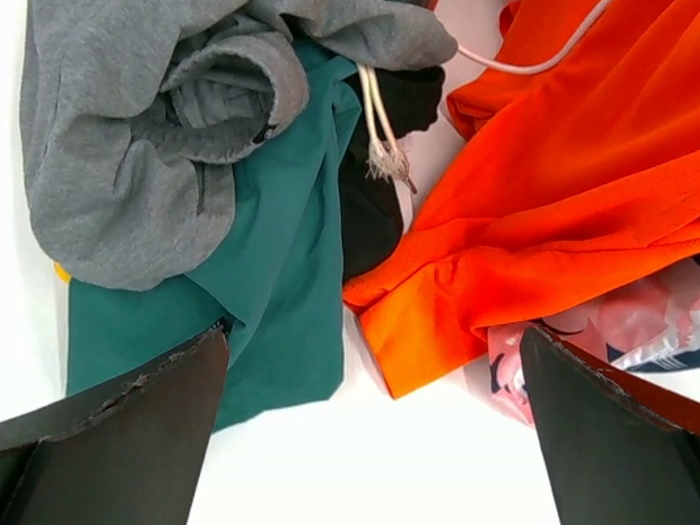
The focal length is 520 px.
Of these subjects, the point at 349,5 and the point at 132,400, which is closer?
the point at 132,400

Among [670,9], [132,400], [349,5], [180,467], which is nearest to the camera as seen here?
[132,400]

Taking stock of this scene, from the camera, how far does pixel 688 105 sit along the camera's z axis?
0.27 metres

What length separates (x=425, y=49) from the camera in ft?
1.13

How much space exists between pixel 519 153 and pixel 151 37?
26.2cm

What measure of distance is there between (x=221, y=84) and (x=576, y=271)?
0.803 ft

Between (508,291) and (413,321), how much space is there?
0.08 metres

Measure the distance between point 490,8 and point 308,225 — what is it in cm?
35.4

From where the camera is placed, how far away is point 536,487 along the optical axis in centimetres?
40.7

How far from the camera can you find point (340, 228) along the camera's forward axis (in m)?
0.37

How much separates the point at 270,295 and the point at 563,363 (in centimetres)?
23.7

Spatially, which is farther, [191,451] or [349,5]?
[349,5]

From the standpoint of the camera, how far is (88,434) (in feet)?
0.27

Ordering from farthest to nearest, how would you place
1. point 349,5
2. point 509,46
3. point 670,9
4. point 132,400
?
point 509,46 → point 349,5 → point 670,9 → point 132,400

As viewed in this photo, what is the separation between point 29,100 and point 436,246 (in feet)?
0.94

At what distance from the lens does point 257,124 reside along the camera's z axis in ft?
1.12

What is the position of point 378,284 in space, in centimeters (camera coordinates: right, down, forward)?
(2.2, 1.7, 39.9)

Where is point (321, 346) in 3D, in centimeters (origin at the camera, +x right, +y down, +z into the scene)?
(-2.1, 6.1, 37.8)

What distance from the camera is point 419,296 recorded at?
0.40 meters

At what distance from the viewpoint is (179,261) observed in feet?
1.01

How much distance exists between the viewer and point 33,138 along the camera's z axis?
0.972ft

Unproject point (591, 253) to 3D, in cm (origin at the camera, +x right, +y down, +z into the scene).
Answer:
(14.2, -0.6, 29.6)
